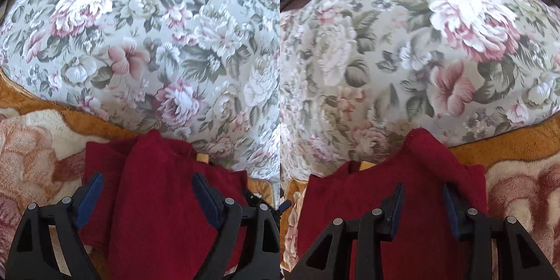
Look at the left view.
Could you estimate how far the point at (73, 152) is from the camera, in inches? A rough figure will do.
roughly 7 inches
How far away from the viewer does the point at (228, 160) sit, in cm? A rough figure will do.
roughly 29 centimeters
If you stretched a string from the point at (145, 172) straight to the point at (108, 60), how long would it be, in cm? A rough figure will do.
roughly 17 centimeters
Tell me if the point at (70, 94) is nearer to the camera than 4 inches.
nope
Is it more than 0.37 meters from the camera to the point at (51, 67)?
nope
